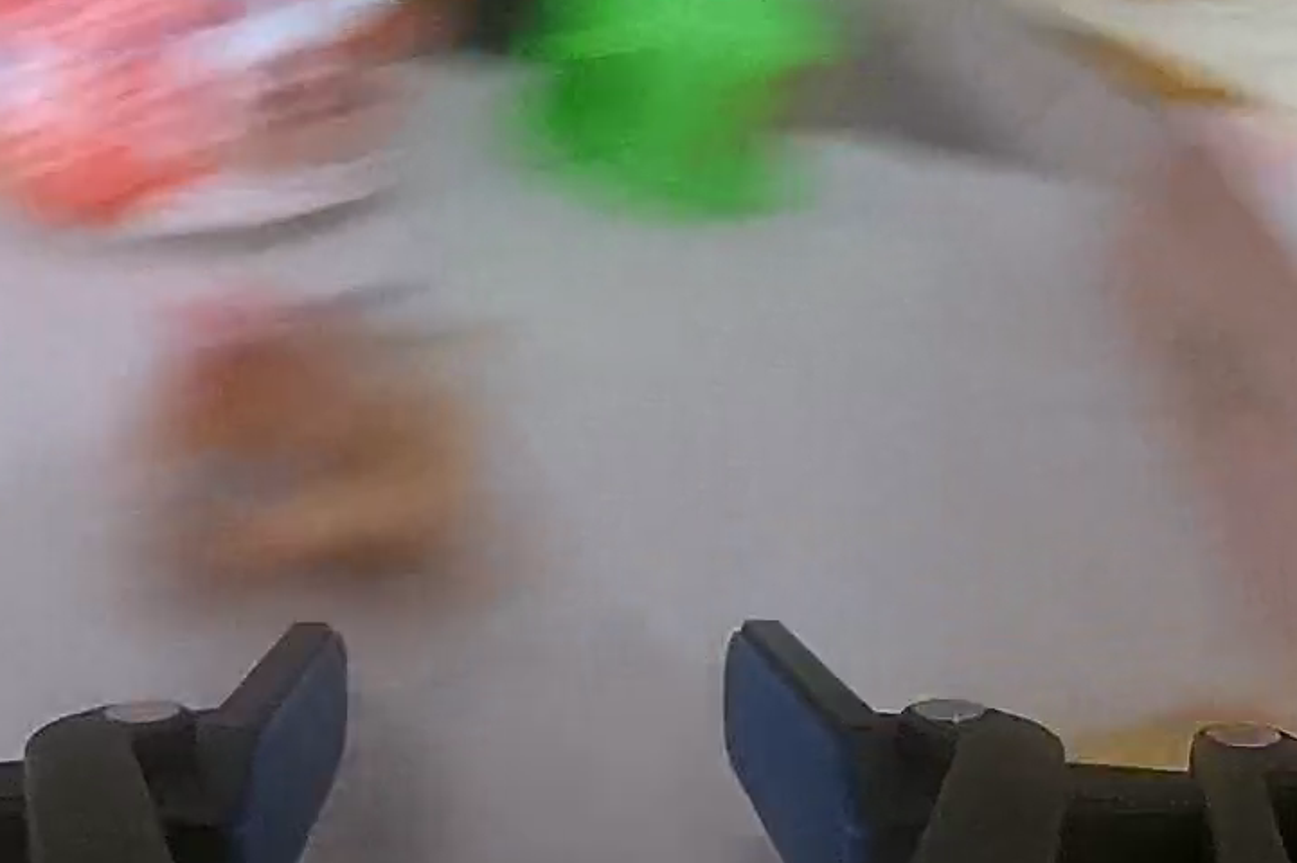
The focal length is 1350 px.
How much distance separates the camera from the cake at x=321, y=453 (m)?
0.220 meters
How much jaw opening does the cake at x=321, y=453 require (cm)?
5.7 centimeters
